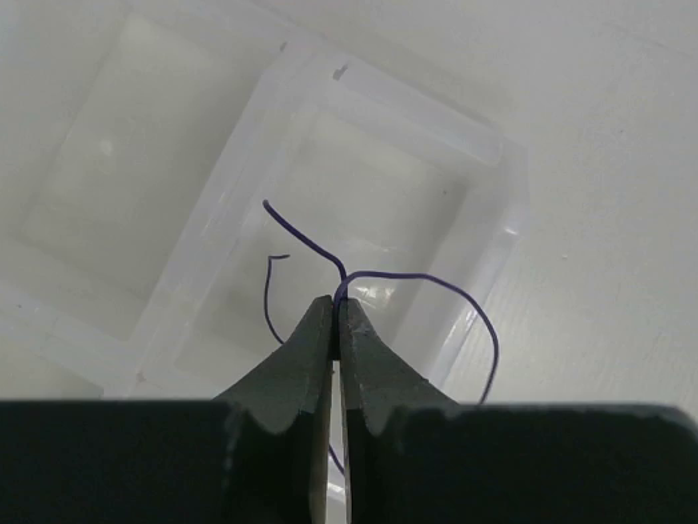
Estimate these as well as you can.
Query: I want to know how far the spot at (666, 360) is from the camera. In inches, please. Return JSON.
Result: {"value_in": 12.5}
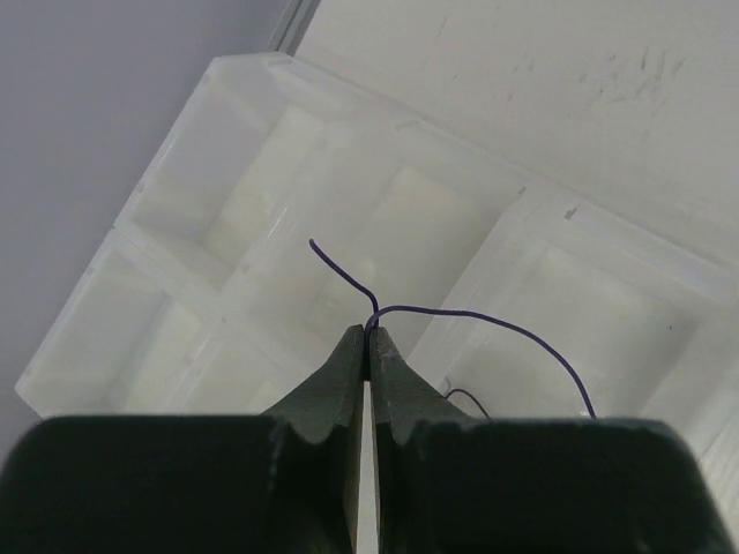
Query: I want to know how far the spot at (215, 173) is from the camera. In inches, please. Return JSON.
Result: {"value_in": 14.0}
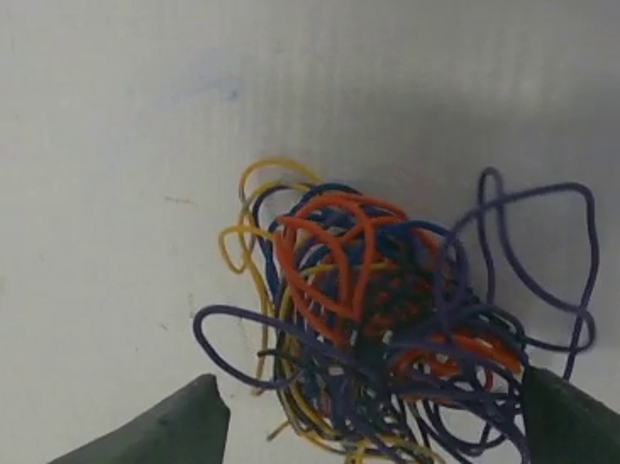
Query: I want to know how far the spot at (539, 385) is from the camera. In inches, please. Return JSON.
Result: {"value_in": 5.5}
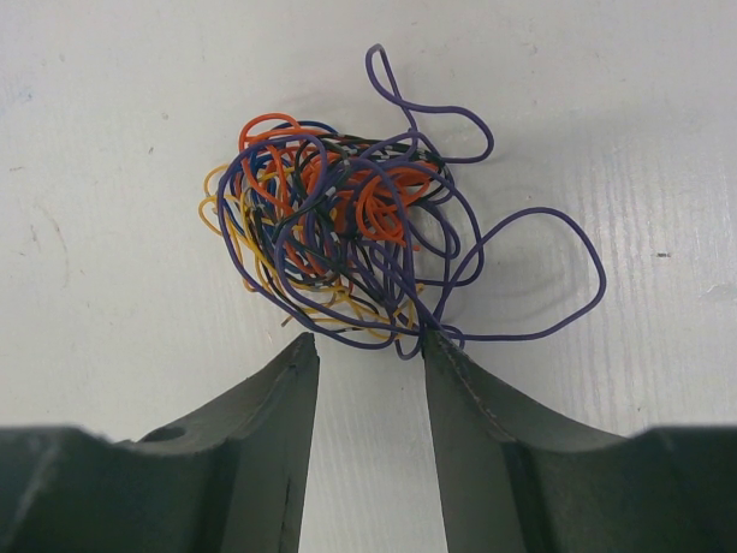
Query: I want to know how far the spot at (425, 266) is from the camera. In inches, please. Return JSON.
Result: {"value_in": 7.1}
